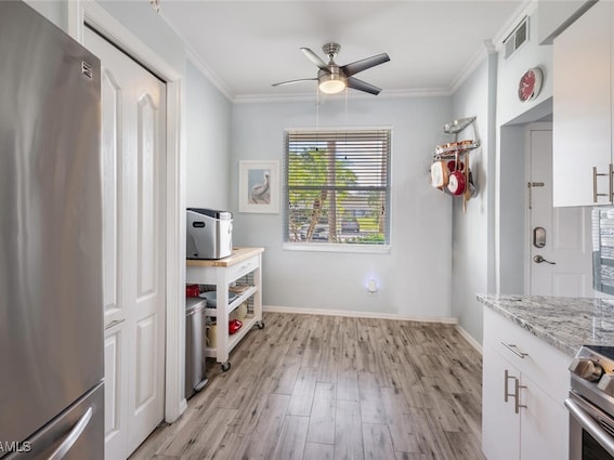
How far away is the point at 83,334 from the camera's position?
886mm

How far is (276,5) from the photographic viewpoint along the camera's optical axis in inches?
89.4

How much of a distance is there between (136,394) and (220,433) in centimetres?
53

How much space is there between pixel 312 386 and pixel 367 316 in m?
1.75

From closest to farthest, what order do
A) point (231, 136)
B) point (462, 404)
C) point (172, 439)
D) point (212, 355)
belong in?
point (172, 439)
point (462, 404)
point (212, 355)
point (231, 136)

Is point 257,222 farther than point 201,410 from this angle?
Yes

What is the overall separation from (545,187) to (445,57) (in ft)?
5.00

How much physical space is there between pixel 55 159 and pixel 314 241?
3.38 meters

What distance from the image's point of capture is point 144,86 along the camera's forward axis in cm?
173

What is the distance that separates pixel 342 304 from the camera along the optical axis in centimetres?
399

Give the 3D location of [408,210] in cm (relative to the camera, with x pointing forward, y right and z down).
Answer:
(382, 125, -24)

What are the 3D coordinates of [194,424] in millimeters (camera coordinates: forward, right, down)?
(1898, -692, 1197)

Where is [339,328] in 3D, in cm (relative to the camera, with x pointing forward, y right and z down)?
(358, 37, 113)

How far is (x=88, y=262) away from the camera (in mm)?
901

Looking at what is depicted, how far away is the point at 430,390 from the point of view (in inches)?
91.4

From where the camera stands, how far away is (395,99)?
382cm

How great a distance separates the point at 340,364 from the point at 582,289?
2.13m

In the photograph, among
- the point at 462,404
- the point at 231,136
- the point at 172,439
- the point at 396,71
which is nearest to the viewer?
the point at 172,439

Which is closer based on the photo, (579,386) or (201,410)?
(579,386)

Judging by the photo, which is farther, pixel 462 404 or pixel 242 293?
pixel 242 293

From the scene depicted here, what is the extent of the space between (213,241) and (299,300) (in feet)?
5.97

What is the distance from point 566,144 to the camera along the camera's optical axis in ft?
4.80

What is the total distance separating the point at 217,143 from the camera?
3.67 meters
